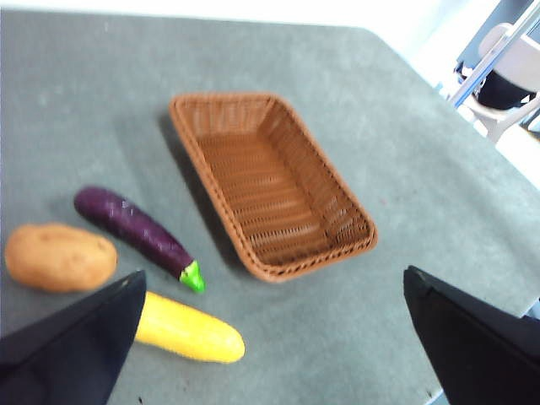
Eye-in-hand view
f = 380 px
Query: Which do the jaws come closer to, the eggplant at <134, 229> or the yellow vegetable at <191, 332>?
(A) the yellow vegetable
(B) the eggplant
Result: A
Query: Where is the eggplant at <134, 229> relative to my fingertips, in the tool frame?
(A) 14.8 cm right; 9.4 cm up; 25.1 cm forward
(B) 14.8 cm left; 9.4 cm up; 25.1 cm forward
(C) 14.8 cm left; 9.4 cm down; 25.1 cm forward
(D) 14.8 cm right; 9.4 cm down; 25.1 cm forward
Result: C
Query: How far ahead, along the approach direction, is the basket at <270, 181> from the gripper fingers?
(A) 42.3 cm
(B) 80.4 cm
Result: A
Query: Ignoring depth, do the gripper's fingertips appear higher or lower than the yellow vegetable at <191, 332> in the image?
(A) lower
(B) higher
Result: B
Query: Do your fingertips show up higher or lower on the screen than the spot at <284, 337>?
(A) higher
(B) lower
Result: A
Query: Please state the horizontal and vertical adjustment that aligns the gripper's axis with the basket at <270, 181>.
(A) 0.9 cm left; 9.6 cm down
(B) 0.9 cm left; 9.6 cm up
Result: A
